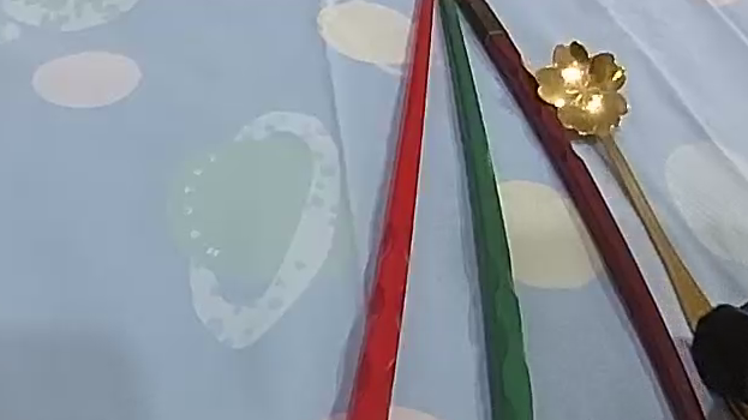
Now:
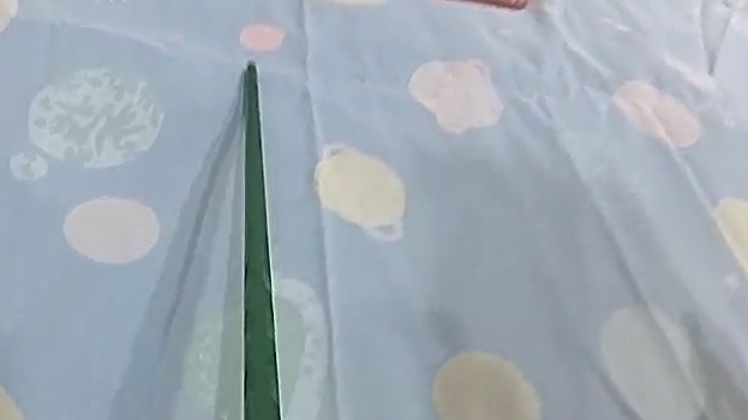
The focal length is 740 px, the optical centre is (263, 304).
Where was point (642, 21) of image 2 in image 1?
out of view
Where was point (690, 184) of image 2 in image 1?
[737, 37]
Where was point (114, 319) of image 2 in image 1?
[84, 160]
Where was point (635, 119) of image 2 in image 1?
out of view
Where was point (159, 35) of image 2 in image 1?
out of view
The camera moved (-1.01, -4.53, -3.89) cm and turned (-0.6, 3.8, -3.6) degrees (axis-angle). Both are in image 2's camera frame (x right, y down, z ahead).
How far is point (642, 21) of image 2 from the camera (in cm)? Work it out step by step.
Match in image 1: out of view, so can't triangulate
Estimated depth: about 39.2 cm
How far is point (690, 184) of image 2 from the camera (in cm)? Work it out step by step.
Match in image 1: (737, 37)
Lens distortion: too large to triangulate
Estimated depth: about 29.3 cm
